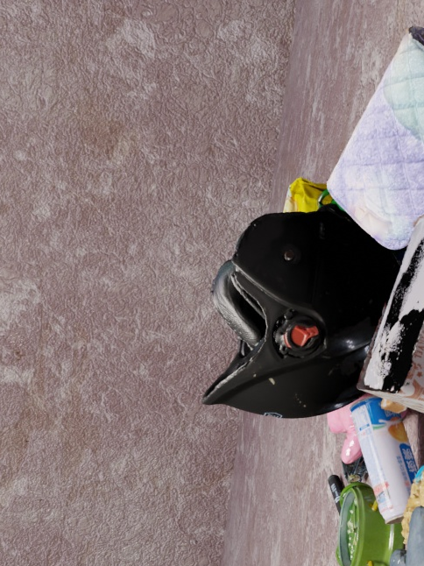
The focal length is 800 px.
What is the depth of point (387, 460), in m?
0.855
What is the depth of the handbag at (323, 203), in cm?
105.4
